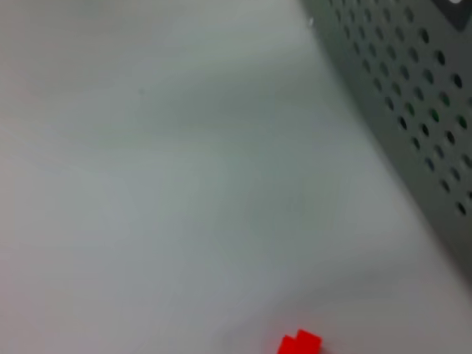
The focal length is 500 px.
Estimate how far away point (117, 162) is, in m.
0.256
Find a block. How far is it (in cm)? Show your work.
Location: (298, 346)
Opposite edges: (278, 346), (320, 346)
Span in pixels = 320 - 278 = 42 px
True span ≈ 1.6 cm
Distance from the camera = focal length · true span / span in pixels = 500 · 1.6 / 42 = 19.0 cm
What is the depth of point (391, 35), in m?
0.193
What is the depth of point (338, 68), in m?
0.260
